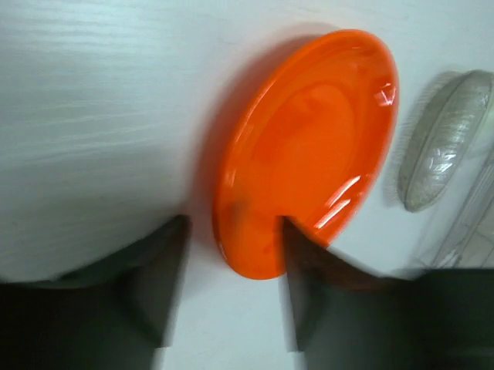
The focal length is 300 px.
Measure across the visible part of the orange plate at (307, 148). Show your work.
True span ~ 14.2 cm
Edges: (234, 269), (377, 38)
Apparent span = sqrt((377 - 234)**2 + (269 - 38)**2) = 272 px
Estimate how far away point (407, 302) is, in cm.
3.5
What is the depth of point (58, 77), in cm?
9.1
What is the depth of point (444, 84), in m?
0.263
